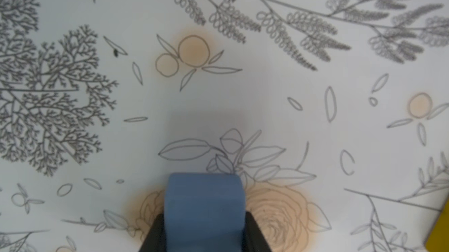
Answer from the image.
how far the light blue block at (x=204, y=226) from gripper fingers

About 2 cm.

